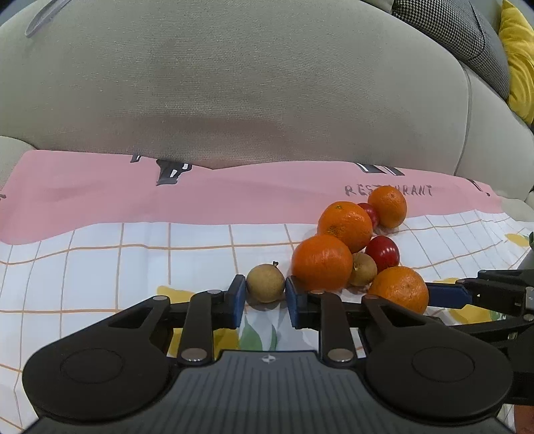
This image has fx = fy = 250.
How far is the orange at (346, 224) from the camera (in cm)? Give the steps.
Physical size ≈ 4.4 cm
Edge pixels: (323, 211), (371, 238)
Size in the image = √((371 - 323)² + (238 - 211)²) = 55 px
Distance from the camera = focal length × physical size / size in the image = 250 × 4.4 / 55 = 20.0 cm
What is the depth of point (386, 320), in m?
0.07
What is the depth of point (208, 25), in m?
0.21
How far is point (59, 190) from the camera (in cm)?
18.9
